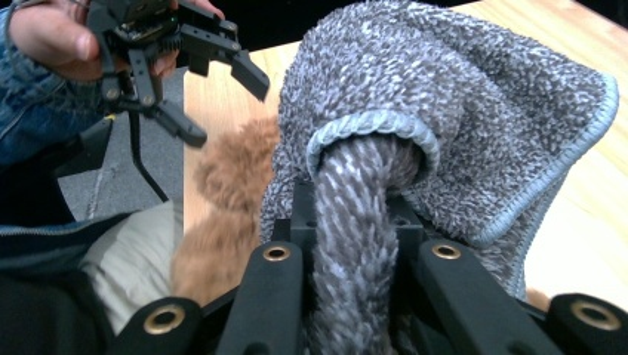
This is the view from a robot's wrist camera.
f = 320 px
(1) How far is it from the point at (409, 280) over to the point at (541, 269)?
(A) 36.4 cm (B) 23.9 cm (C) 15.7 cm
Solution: B
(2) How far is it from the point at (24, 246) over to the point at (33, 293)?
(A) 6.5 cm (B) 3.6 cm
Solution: A
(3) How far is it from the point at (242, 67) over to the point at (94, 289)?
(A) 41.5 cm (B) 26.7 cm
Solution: B
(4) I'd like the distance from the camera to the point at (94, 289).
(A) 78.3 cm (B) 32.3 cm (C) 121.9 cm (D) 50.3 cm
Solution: B
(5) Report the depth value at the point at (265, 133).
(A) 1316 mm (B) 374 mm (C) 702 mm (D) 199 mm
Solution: B
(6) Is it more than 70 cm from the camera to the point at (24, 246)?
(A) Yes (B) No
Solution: B
